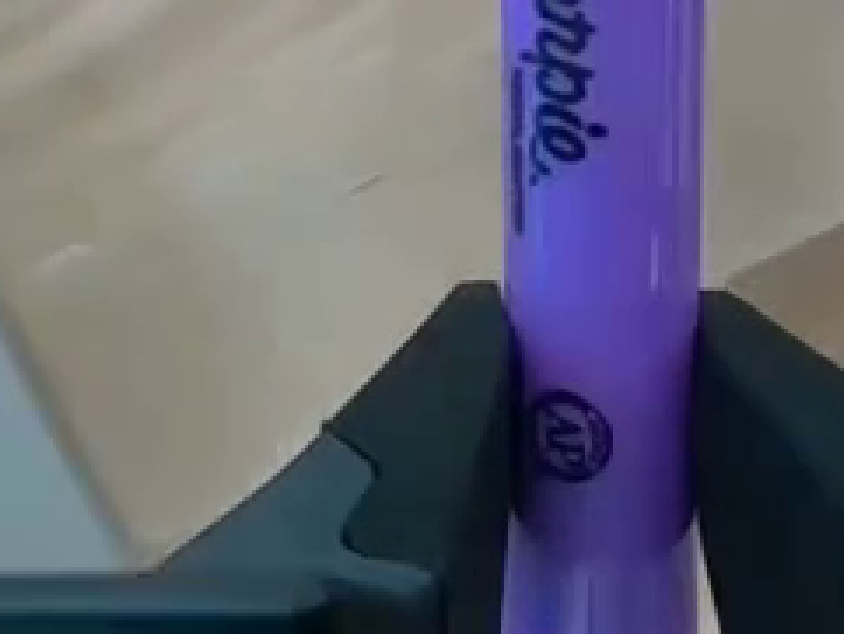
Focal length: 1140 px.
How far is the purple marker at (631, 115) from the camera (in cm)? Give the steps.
Physical span ≈ 1.5 cm
Edge pixels: (509, 115), (698, 115)
Apparent span = 698 − 509 = 189 px
Distance from the camera = focal length × physical span ÷ apparent span = 1140 × 1.5 ÷ 189 = 9.0 cm
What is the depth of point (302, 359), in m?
0.17
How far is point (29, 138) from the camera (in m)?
0.17
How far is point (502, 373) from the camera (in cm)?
8.6
